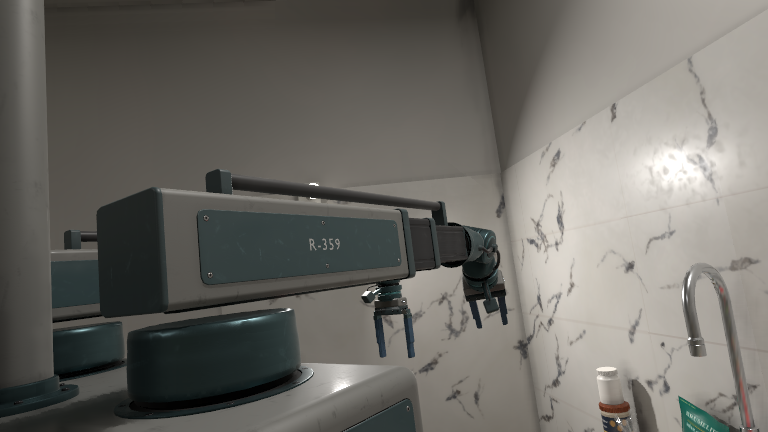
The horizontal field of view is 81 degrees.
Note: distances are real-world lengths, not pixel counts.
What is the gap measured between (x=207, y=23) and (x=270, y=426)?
1999mm

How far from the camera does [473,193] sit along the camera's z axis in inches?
75.94

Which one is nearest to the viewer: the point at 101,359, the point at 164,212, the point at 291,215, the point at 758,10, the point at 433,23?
the point at 164,212

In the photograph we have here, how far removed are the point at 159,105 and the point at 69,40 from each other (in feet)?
1.44

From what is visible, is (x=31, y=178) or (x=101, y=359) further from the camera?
(x=101, y=359)

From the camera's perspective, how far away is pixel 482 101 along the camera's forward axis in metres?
2.00

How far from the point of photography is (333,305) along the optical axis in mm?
1786

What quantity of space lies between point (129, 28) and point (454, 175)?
1474 millimetres

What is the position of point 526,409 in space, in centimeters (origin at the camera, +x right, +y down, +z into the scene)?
(57.8, 78.5, 182.7)

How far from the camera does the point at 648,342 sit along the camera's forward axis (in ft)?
3.79

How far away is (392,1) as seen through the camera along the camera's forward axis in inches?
79.39

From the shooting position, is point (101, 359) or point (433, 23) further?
point (433, 23)

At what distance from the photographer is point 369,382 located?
1.071ft

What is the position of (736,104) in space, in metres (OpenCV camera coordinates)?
(0.667, -0.211, 0.852)

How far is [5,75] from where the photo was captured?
1.341 ft

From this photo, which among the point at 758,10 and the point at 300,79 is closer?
the point at 758,10

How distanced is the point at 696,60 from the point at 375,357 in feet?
4.59

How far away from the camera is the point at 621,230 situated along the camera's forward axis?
3.976 feet

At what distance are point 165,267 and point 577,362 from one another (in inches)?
59.23

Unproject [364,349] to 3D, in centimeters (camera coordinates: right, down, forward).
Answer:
(-7.7, 52.7, 177.7)

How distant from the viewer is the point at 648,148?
42.70 inches

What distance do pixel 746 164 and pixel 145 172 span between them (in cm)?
186.7

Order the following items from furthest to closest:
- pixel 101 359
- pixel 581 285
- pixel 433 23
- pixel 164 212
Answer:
pixel 433 23, pixel 581 285, pixel 101 359, pixel 164 212
